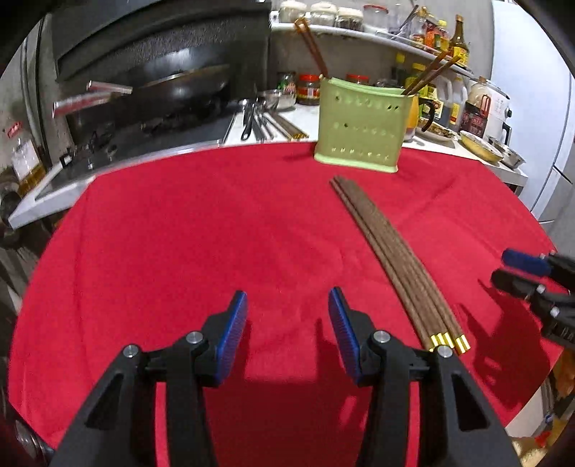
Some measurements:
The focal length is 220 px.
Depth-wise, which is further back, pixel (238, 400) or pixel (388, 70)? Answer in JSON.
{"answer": "pixel (388, 70)"}
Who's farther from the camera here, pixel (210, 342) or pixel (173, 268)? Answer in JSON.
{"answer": "pixel (173, 268)"}
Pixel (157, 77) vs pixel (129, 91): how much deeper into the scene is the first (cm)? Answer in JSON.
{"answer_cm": 22.8}
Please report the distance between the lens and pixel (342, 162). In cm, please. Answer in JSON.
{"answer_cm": 32.6}
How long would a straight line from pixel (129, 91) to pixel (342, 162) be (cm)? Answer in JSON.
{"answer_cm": 46.2}
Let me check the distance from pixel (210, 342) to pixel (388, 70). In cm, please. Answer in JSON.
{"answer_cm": 95.9}
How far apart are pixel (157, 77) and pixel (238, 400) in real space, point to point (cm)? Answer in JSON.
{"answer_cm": 91.2}
